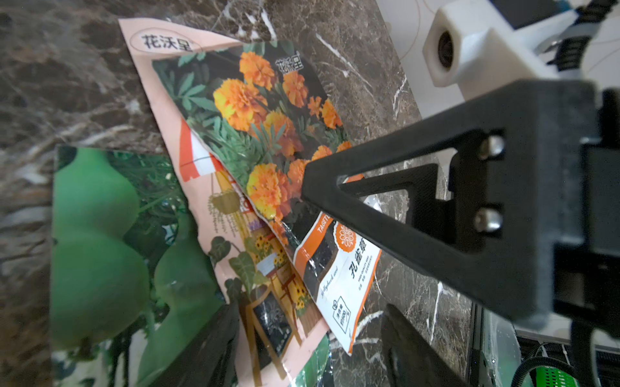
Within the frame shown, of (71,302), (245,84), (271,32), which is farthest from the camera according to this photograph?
(271,32)

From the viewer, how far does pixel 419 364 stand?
63 millimetres

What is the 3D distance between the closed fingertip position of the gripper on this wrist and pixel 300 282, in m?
0.030

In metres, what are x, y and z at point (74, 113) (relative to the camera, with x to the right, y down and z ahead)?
(-0.085, -0.028, 0.079)

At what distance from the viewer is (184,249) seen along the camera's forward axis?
0.304 feet

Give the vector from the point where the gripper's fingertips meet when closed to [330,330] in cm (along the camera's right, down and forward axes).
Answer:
(1.4, 2.9, 4.0)

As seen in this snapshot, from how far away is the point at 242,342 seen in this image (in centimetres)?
9.9

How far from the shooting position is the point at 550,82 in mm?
62

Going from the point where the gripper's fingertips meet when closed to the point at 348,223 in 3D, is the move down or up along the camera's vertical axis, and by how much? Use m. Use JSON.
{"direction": "up", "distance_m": 0.040}

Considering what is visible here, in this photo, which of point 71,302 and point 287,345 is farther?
point 287,345

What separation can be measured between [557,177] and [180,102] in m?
0.141

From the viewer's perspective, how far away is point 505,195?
0.062 metres

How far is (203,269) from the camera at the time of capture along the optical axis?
9.6cm

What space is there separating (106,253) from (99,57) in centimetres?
7.3

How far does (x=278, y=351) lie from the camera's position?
0.108 m

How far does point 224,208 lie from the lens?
10.6 centimetres

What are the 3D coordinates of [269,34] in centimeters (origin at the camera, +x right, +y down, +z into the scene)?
(-2.6, -10.4, 15.2)

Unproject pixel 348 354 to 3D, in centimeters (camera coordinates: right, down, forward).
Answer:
(2.8, 10.2, 14.6)

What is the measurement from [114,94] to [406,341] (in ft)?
0.459

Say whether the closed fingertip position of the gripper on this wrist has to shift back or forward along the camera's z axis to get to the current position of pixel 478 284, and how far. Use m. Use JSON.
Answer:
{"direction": "back", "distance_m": 0.034}

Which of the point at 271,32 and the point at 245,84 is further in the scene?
the point at 271,32

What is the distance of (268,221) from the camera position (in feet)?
0.385

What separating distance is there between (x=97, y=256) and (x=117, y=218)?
0.043ft

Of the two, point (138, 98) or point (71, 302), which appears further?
point (138, 98)

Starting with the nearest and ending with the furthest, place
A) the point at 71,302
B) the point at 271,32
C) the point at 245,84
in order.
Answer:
the point at 71,302 → the point at 245,84 → the point at 271,32

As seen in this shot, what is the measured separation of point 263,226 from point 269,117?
6.4cm

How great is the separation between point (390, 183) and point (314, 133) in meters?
0.063
